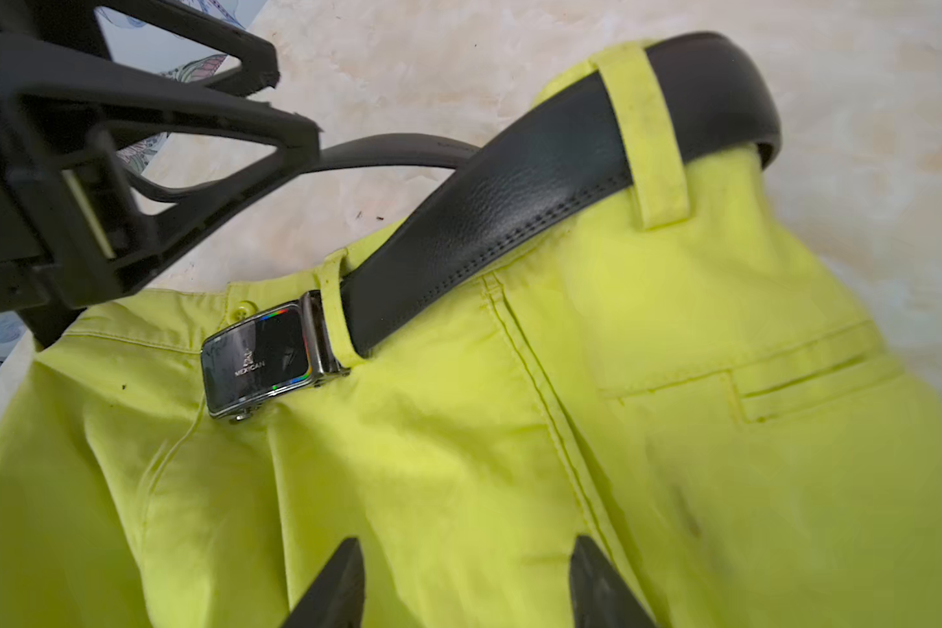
TCP correction for the strap located at (554, 164):
2.4 centimeters right / 7.0 centimeters up.
end effector lateral offset to the buckle located at (269, 356):
8.8 centimeters left.
the strap located at (554, 164) distance along gripper axis:
6.4 centimeters.
axial distance tip to the buckle located at (269, 356):
10.3 centimeters.
